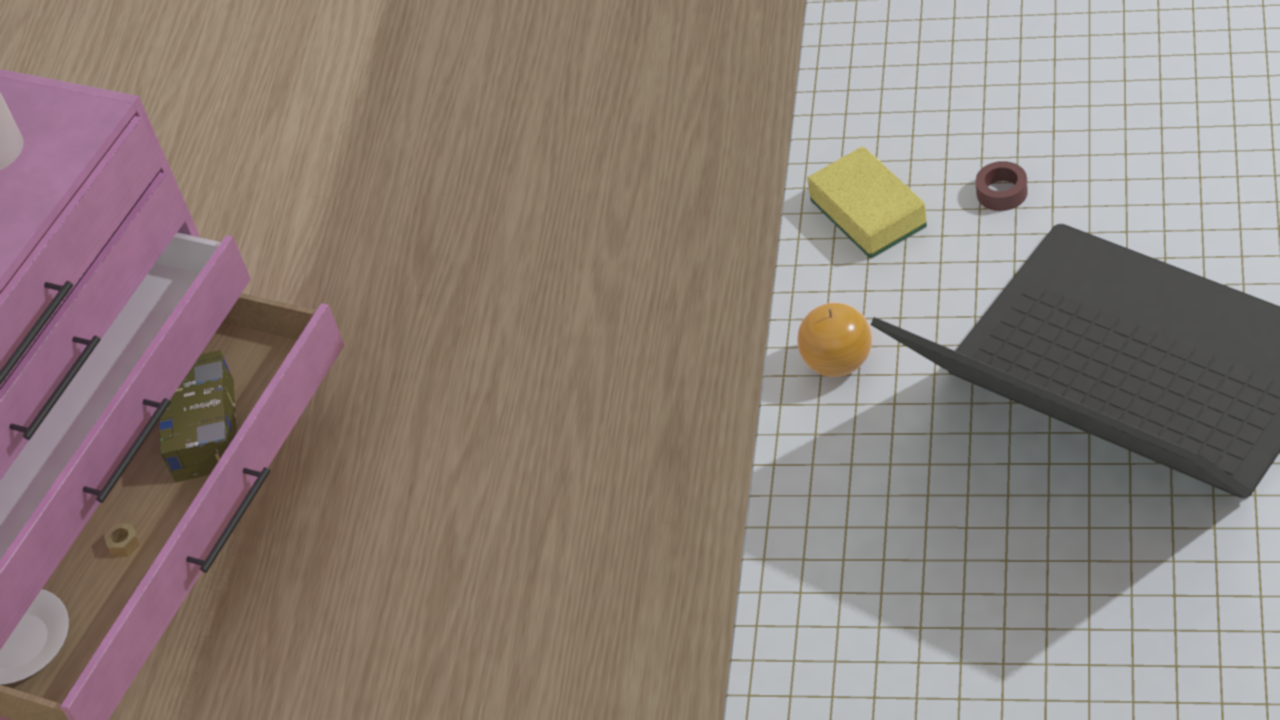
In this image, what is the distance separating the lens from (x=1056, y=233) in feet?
7.339

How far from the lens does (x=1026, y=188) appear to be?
7.485 ft

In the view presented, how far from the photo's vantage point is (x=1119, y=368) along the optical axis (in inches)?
83.34

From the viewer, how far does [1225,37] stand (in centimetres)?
239.0

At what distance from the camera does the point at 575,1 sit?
12.710 ft

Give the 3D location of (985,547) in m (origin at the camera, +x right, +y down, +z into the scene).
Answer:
(0.297, 0.161, 2.029)

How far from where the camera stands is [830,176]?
2305 mm

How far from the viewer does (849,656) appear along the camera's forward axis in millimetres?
1979

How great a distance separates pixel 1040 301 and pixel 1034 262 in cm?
5.0

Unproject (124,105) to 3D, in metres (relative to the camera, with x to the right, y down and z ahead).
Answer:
(-0.667, -0.329, 3.057)

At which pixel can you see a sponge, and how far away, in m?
(867, 202), 2.274 m

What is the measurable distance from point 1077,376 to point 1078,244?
0.532 ft

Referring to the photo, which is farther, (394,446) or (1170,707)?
(394,446)

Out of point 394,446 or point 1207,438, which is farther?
point 394,446

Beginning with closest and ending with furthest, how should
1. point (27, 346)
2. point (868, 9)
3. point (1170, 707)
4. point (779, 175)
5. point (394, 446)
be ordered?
point (1170, 707), point (868, 9), point (27, 346), point (394, 446), point (779, 175)

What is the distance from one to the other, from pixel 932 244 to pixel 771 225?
1.206m

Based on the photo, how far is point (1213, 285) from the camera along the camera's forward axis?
2164 mm

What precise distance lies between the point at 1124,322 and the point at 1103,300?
34 mm
